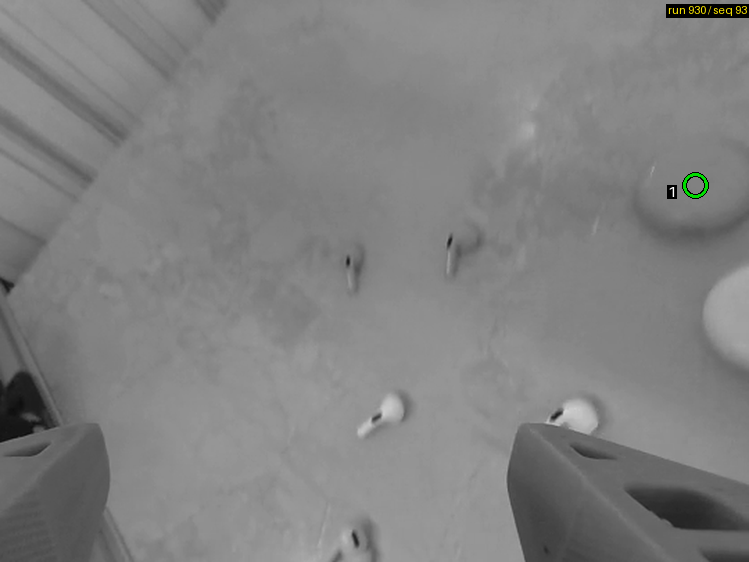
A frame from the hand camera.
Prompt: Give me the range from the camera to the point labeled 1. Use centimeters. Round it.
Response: 26 centimetres

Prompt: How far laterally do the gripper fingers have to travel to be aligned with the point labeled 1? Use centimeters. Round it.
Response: right 18 centimetres

